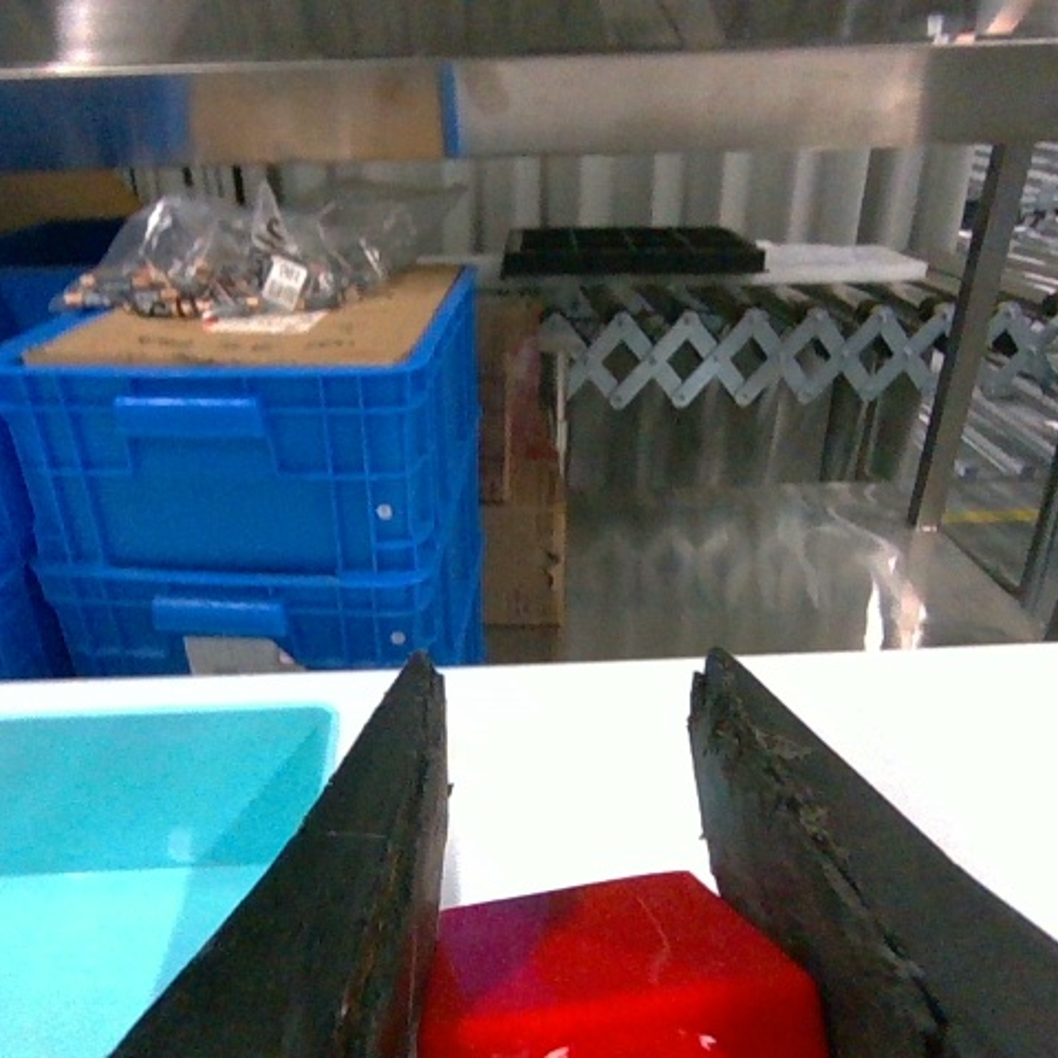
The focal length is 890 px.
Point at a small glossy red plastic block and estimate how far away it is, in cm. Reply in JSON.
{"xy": [618, 970], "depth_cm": 7.2}
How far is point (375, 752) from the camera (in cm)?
8.2
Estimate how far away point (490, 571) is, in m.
1.105
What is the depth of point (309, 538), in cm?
64.9
